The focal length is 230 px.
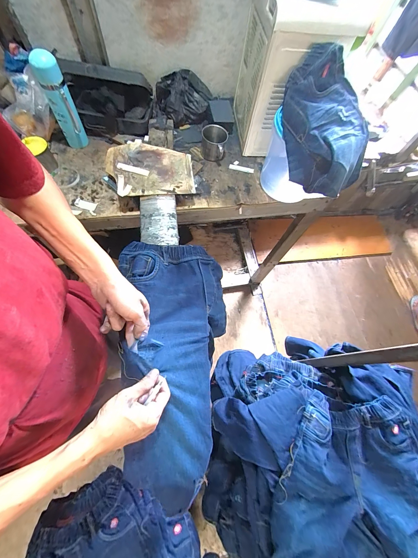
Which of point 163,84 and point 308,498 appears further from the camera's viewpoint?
point 163,84

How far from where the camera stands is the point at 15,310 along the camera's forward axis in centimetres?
23.7

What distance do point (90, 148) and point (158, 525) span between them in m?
1.15

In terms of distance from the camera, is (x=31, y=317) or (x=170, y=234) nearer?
(x=31, y=317)

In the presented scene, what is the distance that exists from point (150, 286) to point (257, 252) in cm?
118.8

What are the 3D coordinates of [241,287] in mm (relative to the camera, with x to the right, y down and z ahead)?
(210, 54, 1501)

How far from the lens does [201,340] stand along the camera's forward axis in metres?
0.49

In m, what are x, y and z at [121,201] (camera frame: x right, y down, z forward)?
(-0.259, -0.231, 0.675)

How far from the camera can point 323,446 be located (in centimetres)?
62.2

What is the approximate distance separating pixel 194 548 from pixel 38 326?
880 millimetres

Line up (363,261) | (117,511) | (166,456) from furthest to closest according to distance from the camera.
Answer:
(363,261) > (117,511) > (166,456)

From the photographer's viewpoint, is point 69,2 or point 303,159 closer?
point 303,159

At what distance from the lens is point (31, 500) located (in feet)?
0.87

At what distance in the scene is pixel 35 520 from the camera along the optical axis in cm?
107.0

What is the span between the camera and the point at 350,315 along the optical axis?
1547 millimetres

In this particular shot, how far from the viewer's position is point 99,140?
0.76m

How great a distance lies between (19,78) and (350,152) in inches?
37.07

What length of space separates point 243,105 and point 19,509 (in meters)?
1.03

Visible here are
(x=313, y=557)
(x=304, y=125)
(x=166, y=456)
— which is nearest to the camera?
(x=166, y=456)

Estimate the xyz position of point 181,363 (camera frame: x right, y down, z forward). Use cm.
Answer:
(-5.3, 16.2, 44.4)

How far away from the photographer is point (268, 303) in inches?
59.66

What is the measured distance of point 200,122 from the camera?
79.4 cm

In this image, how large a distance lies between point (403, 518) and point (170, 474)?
0.65 metres
